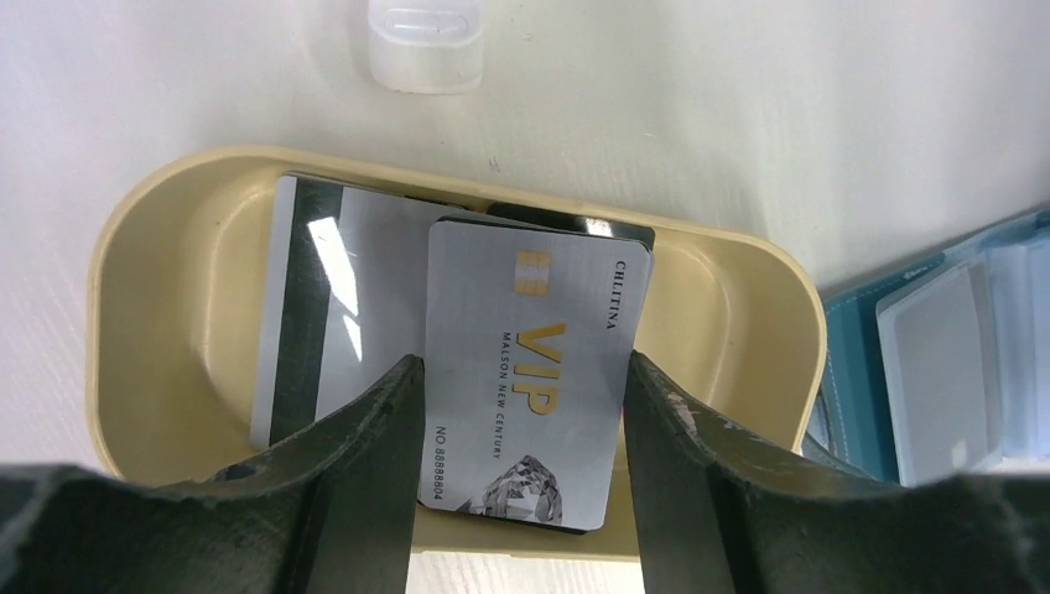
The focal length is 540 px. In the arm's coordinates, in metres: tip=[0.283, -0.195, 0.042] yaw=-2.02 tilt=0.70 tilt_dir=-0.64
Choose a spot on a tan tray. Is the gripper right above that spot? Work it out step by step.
Tan tray: pixel (731, 333)
Going straight down, the gripper lands at: (526, 365)
Offset right in the picture ≈ 0.080 m
Offset up in the picture ≈ -0.002 m
Picture right, in the arm's axes = (cos(yaw), sin(yaw)) = (cos(-2.02), sin(-2.02)) = (-0.434, -0.901)
Picture up, in the arm's axes = (-sin(yaw), cos(yaw)) = (0.901, -0.434)
Move = offset right × picture right + offset up × picture up = 0.080 × (-0.434, -0.901) + (-0.002) × (0.901, -0.434) = (-0.037, -0.071) m
New position = tip + move = (0.283, -0.195) + (-0.037, -0.071) = (0.246, -0.266) m
Distance to move = √((-0.037)² + (-0.071)²) = 0.080 m
Lined up (within 0.02 m)? 0.080 ≥ 0.02, so no
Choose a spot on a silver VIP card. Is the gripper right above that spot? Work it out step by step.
Silver VIP card: pixel (534, 290)
Going straight down, the gripper lands at: (526, 365)
Offset right in the picture ≈ 0.000 m
Offset up in the picture ≈ 0.025 m
Picture right, in the arm's axes = (cos(yaw), sin(yaw)) = (cos(-2.02), sin(-2.02)) = (-0.434, -0.901)
Picture up, in the arm's axes = (-sin(yaw), cos(yaw)) = (0.901, -0.434)
Move = offset right × picture right + offset up × picture up = 0.000 × (-0.434, -0.901) + 0.025 × (0.901, -0.434) = (0.023, -0.011) m
New position = tip + move = (0.283, -0.195) + (0.023, -0.011) = (0.306, -0.206) m
Distance to move = √(0.023² + (-0.011)²) = 0.025 m
Lined up (within 0.02 m)? 0.025 ≥ 0.02, so no
